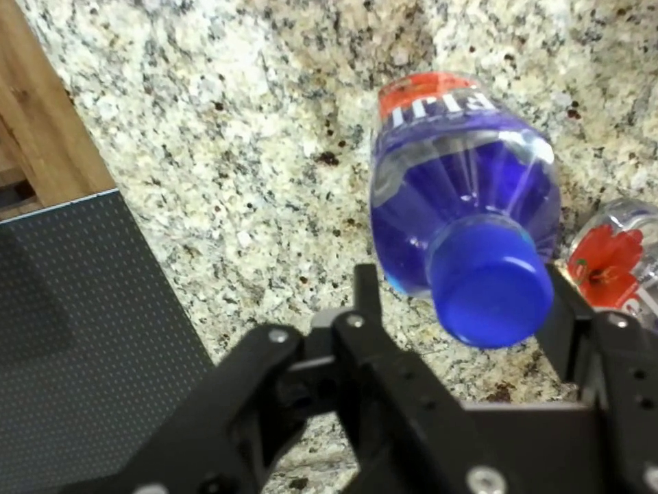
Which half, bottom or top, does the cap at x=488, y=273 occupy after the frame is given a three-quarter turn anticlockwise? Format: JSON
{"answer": "bottom"}
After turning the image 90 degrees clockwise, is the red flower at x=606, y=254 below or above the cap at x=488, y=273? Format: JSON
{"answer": "below"}
